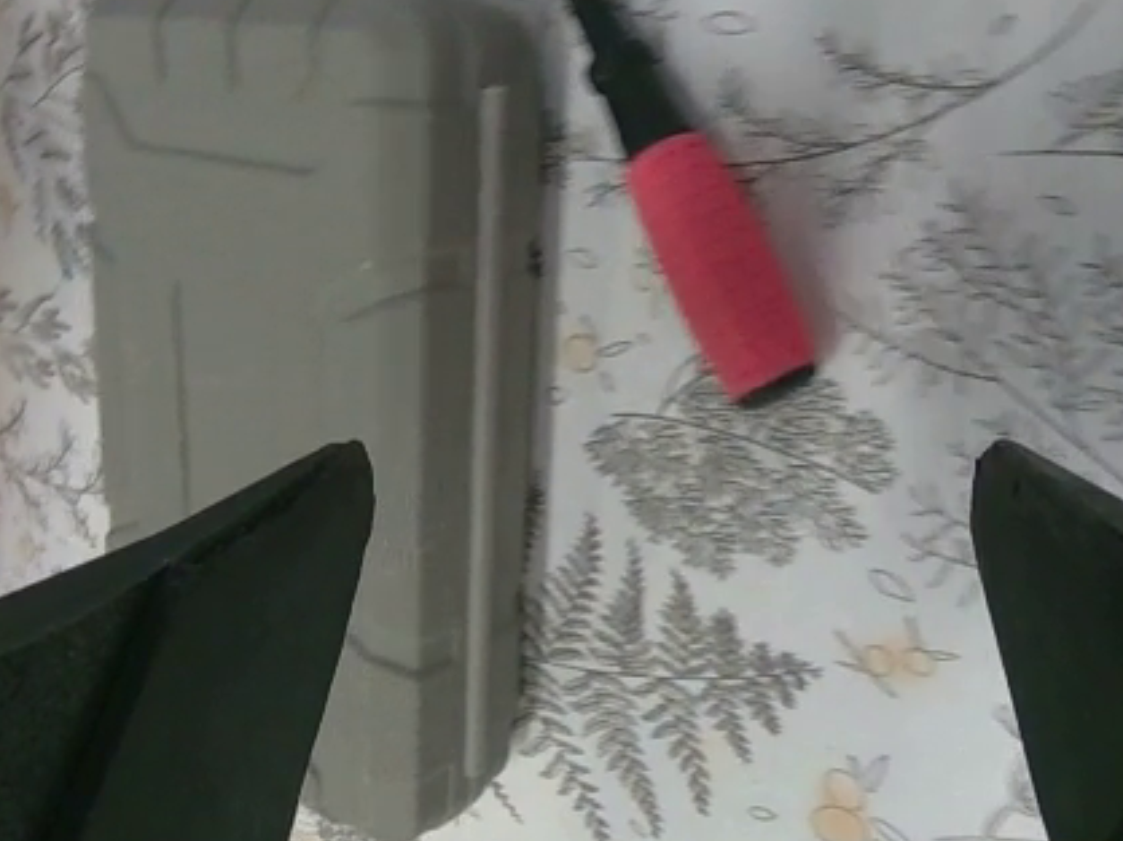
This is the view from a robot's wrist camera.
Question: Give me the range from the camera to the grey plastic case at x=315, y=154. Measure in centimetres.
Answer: Estimated at 21.8 centimetres.

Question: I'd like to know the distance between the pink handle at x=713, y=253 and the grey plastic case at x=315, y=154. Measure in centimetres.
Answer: About 8.6 centimetres, straight-line.

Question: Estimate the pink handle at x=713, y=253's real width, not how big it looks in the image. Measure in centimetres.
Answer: Roughly 2.0 centimetres.

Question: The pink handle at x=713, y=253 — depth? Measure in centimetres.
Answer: It's roughly 20.3 centimetres from the lens.

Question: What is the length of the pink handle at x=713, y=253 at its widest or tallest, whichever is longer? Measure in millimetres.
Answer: 52 millimetres, roughly.

